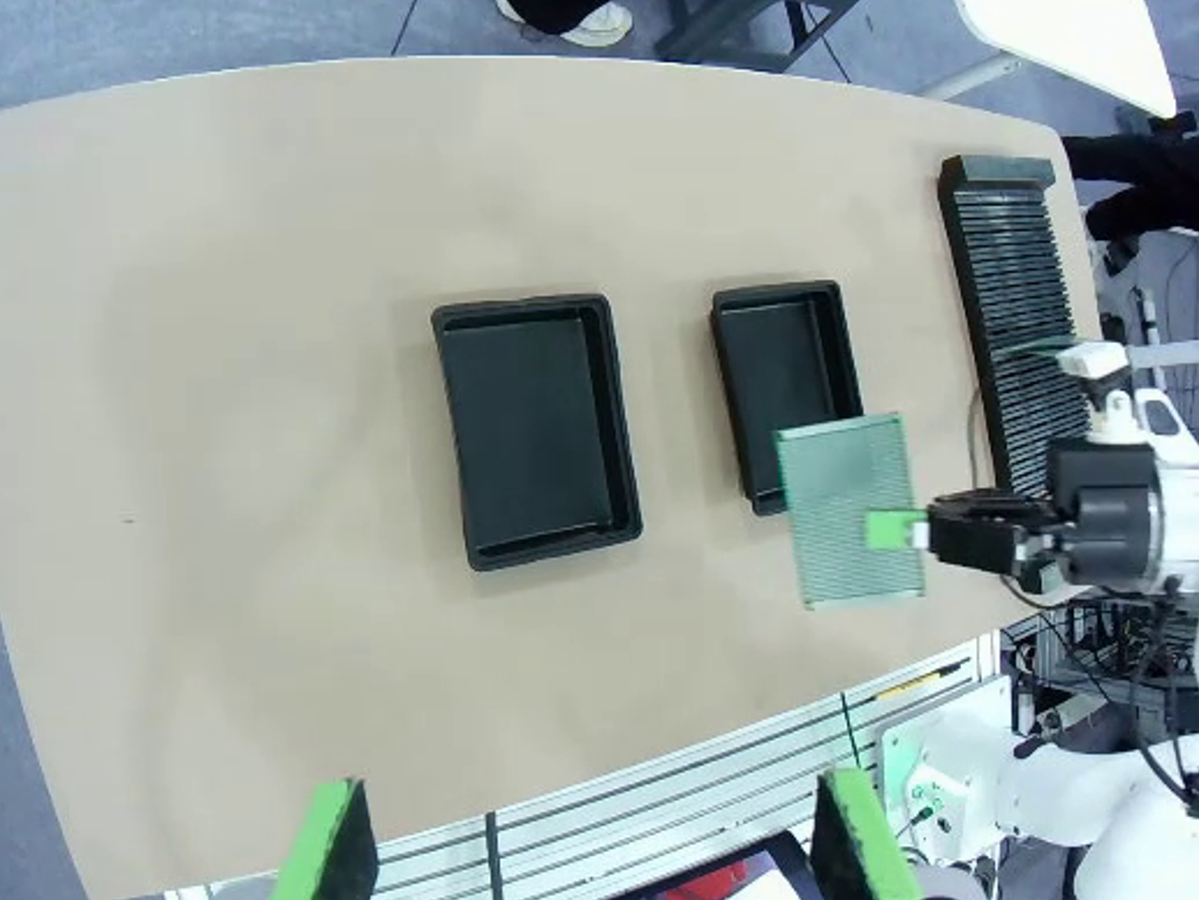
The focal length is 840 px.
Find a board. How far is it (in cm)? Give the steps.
Pixel: (836, 498)
Edges: (840, 422), (869, 597)
Span in pixels = √((869 - 840)² + (597 - 422)²) = 177 px
True span ≈ 11.4 cm
Distance = focal length × true span / span in pixels = 840 × 11.4 / 177 = 54.1 cm
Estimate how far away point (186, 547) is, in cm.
53.4
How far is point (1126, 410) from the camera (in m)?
0.43
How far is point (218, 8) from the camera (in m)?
1.23
